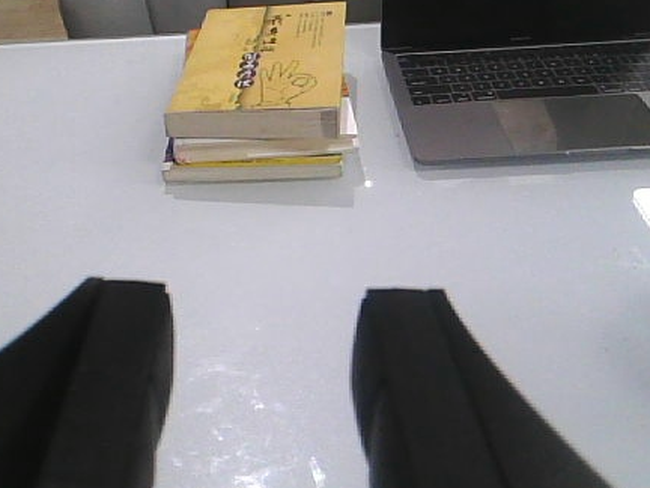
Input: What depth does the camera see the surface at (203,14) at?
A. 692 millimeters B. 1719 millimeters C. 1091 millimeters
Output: C
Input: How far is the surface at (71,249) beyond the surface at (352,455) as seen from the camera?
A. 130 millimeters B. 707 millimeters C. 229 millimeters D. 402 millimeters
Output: A
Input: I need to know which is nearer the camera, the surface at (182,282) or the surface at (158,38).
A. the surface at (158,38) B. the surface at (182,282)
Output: B
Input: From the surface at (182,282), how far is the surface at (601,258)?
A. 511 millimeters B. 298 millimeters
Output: B
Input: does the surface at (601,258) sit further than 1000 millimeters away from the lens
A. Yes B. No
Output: B
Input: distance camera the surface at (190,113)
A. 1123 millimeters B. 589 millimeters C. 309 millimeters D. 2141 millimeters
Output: B
